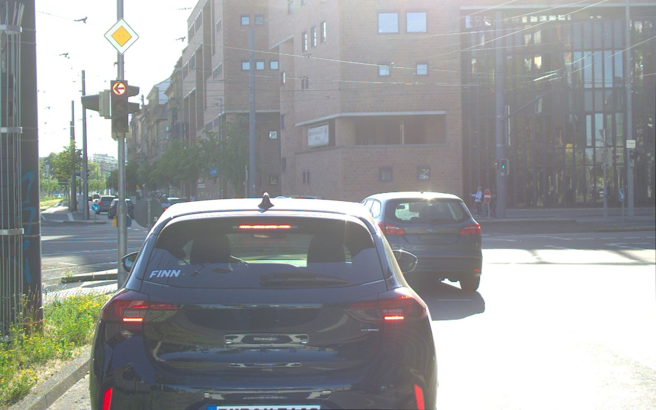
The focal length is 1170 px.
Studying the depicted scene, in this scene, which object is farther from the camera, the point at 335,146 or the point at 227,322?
the point at 335,146

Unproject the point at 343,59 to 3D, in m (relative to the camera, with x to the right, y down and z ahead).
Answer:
(1.12, -9.15, 76.17)

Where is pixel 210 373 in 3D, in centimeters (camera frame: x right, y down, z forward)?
(-52, 78, 530)

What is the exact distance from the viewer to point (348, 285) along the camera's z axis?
5401 millimetres

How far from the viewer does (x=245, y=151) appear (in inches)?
3091

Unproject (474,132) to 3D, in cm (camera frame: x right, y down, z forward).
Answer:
(953, -434, 7512)

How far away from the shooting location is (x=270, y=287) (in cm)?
535

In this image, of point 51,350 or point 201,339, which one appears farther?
point 51,350

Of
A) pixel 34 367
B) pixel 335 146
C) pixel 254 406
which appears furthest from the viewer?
pixel 335 146

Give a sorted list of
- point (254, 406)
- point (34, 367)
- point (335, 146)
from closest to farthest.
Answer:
point (254, 406), point (34, 367), point (335, 146)

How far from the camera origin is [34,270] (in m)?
10.9

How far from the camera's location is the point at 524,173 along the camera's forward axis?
240 ft

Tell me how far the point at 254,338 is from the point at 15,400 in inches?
131

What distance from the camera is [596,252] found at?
91.8 ft

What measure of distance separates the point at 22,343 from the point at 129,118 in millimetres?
8595

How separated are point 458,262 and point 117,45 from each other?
614cm

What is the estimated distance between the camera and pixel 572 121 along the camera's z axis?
7199cm

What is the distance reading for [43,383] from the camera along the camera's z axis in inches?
316

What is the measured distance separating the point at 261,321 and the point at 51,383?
3.88 metres

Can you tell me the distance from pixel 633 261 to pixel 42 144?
17204 millimetres

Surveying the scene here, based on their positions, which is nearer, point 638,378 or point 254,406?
point 254,406

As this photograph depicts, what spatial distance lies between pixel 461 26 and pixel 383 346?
7052cm

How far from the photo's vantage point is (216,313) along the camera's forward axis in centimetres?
533
